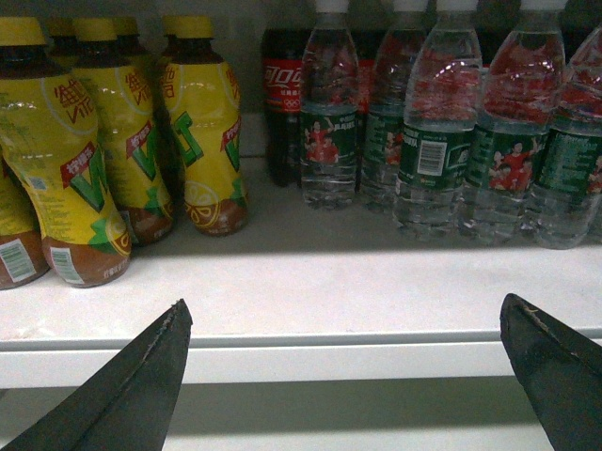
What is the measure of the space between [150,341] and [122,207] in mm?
312

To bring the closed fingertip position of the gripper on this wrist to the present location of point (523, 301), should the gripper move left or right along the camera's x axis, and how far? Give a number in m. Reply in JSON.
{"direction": "right", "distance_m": 0.044}

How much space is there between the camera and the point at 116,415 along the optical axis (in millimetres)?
66

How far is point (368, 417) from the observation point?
1.566 feet

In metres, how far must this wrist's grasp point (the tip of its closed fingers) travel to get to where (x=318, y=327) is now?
0.194

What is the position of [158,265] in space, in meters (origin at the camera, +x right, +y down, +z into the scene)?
(-0.144, 0.028, 0.355)

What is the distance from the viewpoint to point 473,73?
0.316 m

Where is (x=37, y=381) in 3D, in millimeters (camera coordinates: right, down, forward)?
(-200, 107, 273)

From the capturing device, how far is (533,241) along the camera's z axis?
387 millimetres

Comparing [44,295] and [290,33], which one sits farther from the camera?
[290,33]

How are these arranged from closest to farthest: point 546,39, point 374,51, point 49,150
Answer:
point 49,150, point 546,39, point 374,51

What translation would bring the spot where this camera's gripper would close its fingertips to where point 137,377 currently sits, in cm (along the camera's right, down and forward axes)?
(-4.2, 0.5, -2.8)

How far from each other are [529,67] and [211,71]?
262 mm

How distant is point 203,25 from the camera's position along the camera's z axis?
0.316 meters

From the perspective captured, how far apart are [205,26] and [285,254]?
0.214m

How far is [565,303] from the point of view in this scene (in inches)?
12.24

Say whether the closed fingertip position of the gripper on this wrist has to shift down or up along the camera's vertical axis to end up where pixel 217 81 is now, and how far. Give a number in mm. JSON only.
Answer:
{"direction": "up", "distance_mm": 156}

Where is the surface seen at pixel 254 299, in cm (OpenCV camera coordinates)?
(-4.7, 5.3, 31.6)

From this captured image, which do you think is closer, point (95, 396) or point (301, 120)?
point (95, 396)

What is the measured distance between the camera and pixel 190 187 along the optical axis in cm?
36.9

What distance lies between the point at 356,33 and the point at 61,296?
0.378 metres

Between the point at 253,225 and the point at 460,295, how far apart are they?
225mm

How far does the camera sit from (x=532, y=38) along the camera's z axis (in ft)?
0.982

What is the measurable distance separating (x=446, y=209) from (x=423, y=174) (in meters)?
0.048

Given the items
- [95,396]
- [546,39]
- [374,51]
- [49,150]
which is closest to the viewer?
[95,396]

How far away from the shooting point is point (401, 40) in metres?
0.360
